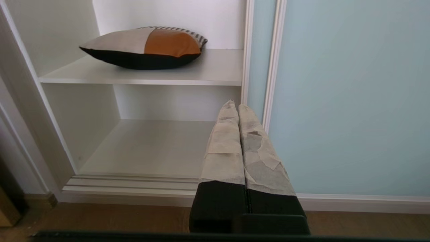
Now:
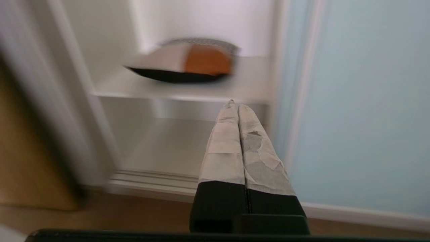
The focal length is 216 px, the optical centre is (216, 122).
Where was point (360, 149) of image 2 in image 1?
[333, 128]
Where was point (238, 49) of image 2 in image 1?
[206, 40]
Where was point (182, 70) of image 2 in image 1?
[144, 51]
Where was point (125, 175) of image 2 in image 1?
[82, 179]
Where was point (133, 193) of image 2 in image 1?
[91, 199]
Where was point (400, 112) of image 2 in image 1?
[368, 86]
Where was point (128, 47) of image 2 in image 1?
[84, 35]
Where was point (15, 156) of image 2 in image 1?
out of view
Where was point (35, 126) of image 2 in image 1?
out of view
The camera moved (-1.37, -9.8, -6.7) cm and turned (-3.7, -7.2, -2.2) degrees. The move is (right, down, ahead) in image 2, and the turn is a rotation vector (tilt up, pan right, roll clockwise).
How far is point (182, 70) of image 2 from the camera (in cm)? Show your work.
Same point in image 1: (144, 51)
Lens distortion: small
Corrected for the turn = (144, 51) rotated by (3.7, 7.2, 2.2) degrees = (175, 36)
Shift in y = 36 - 70 = -34 px
Pixels from centre = 36 - 122 = -86 px
Depth = (focal length · move down - pixels from centre · move ahead) / shift = (216 · (-9.8) - (-86) · (-6.7)) / (-34) = (-2116.8 - 576.2) / (-34) = -2693 / (-34) = 79.2 cm
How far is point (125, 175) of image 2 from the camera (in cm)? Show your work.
Same point in image 1: (82, 179)
Lens distortion: small
Corrected for the turn = (82, 179) rotated by (3.7, 7.2, 2.2) degrees = (117, 157)
Shift in y = 157 - 175 = -18 px
Pixels from centre = 157 - 122 = 35 px
Depth = (focal length · move down - pixels from centre · move ahead) / shift = (216 · (-9.8) - 35 · (-6.7)) / (-18) = (-2116.8 - (-234.5)) / (-18) = -1882.3 / (-18) = 104.6 cm
